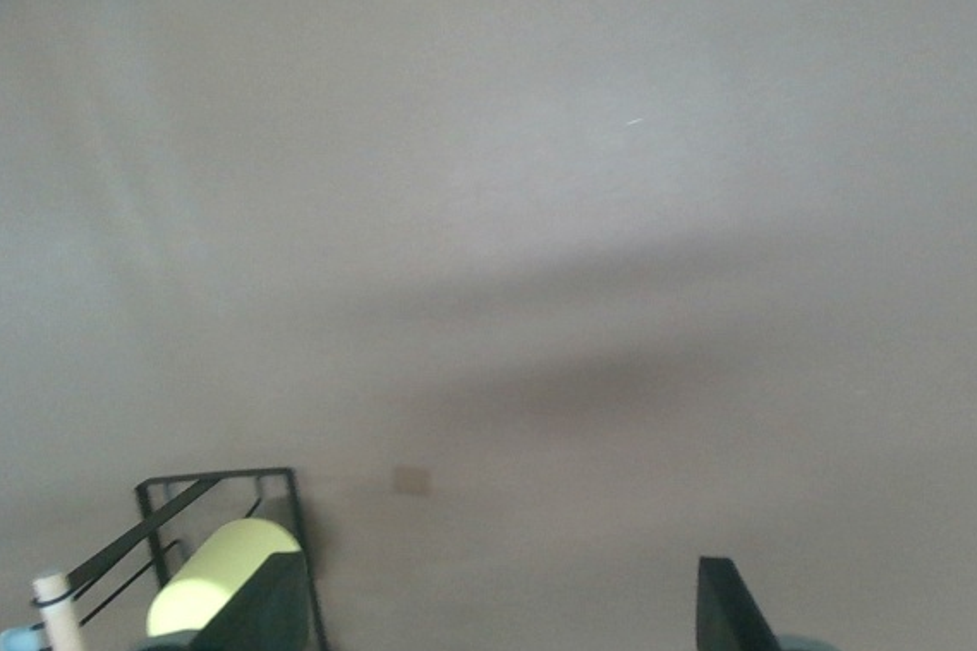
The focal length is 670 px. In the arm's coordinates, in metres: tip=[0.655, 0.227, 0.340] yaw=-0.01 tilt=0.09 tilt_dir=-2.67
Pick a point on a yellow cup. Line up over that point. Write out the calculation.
Yellow cup: at (224, 574)
Going straight down, the gripper lands at: (570, 336)
Gap right in the picture ≈ -0.218 m
Gap up in the picture ≈ -0.136 m
Picture right, in the arm's axes = (cos(yaw), sin(yaw)) = (cos(-0.01), sin(-0.01)) = (1.000, -0.010)
Picture up, in the arm's axes = (-sin(yaw), cos(yaw)) = (0.010, 1.000)
Move = gap right × picture right + gap up × picture up = -0.218 × (1.000, -0.010) + (-0.136) × (0.010, 1.000) = (-0.219, -0.134) m
Target = tip + move = (0.655, 0.227) + (-0.219, -0.134) = (0.436, 0.093) m
Length of the move = √((-0.219)² + (-0.134)²) = 0.257 m
Lined up before the move (within 0.02 m)? 0.257 ≥ 0.02, so no
